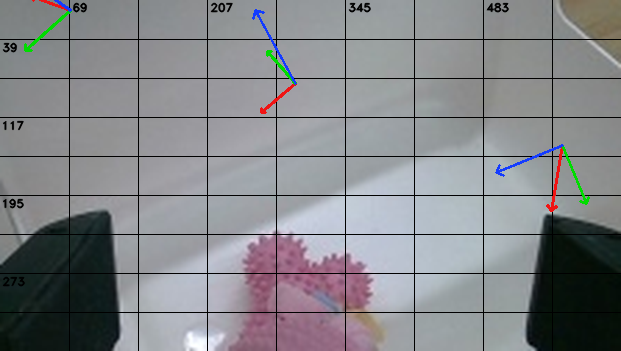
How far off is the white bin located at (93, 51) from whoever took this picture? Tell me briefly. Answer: Close to 0.227 m.
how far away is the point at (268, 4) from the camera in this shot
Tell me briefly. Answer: Roughly 0.261 m from the viewpoint.
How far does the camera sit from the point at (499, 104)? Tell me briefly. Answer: Close to 0.340 m.
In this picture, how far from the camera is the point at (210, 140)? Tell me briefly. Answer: Estimated at 0.297 m.
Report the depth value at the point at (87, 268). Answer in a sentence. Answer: The point at (87, 268) sits about 0.083 m away.
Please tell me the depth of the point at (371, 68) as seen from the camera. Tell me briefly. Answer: Around 0.325 m.
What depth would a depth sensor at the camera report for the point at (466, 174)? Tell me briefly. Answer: 0.334 m or so.
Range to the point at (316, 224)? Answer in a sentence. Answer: I'd say 0.306 m.
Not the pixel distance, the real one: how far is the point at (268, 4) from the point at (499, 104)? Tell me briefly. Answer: 0.148 m or so.
